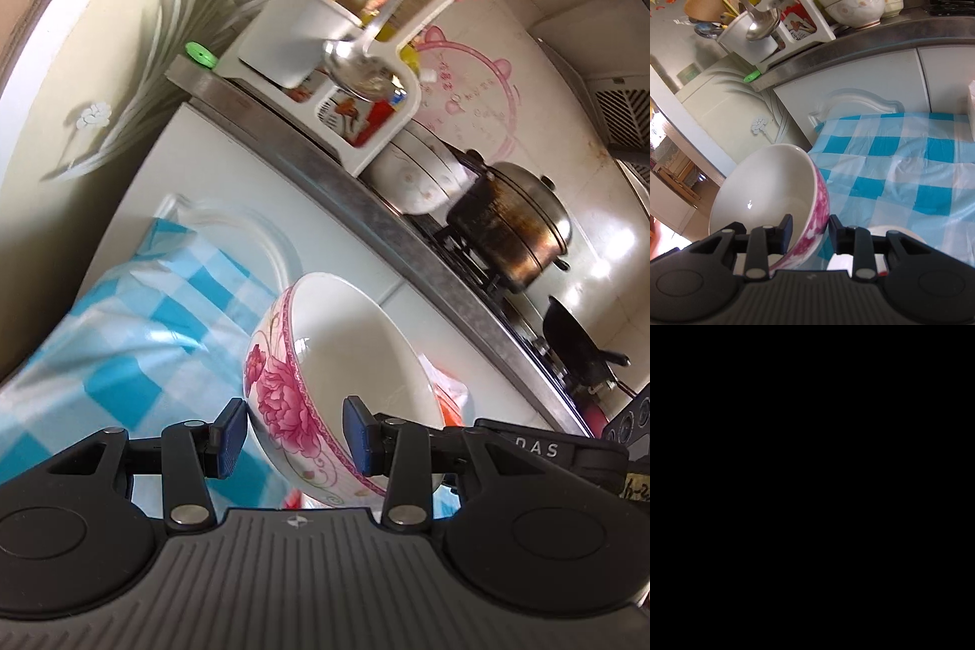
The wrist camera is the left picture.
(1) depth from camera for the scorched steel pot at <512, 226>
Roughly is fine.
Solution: Approx. 62cm.
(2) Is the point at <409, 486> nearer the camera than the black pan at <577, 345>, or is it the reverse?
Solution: The point at <409, 486>.
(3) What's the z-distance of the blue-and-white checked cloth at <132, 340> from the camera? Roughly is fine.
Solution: Approx. 27cm.
